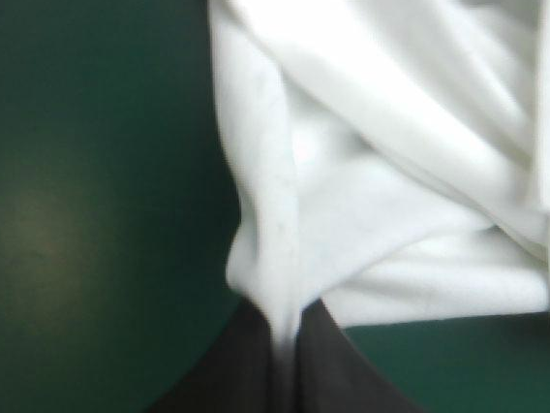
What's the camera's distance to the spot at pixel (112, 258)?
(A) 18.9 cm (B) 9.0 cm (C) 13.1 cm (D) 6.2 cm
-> A
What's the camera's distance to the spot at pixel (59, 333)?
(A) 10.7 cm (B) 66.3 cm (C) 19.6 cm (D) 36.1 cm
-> C
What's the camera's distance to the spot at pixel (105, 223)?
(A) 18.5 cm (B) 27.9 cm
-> A
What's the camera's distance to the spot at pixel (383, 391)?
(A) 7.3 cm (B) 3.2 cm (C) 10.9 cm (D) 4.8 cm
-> A
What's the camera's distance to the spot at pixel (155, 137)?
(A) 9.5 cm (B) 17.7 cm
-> B
